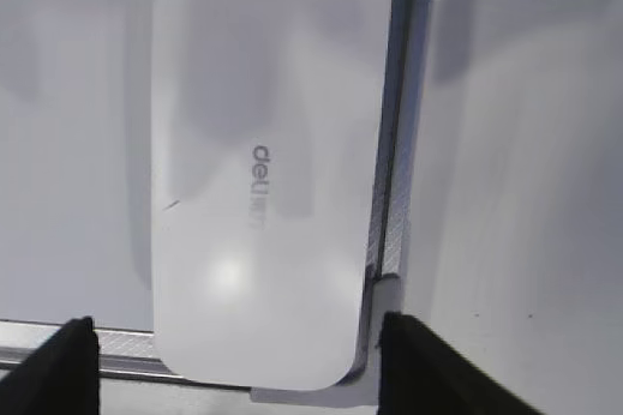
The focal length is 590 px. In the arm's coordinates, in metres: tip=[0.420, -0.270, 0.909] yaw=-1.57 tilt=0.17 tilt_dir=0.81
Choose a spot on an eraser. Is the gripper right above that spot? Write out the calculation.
Eraser: pixel (263, 191)
Spot straight below the gripper: (253, 268)
Offset right in the image ≈ 0.003 m
Offset up in the image ≈ 0.022 m
Image right, in the arm's axes = (cos(yaw), sin(yaw)) = (cos(-1.57), sin(-1.57)) = (0.001, -1.000)
Image up, in the arm's axes = (-sin(yaw), cos(yaw)) = (1.000, 0.001)
Move = offset right × image right + offset up × image up = 0.003 × (0.001, -1.000) + 0.022 × (1.000, 0.001) = (0.022, -0.003) m
Goal = tip + move = (0.420, -0.270) + (0.022, -0.003) = (0.442, -0.273) m
Length of the move = √(0.022² + (-0.003)²) = 0.022 m
Lined up (within 0.02 m)? 0.022 ≥ 0.02, so no
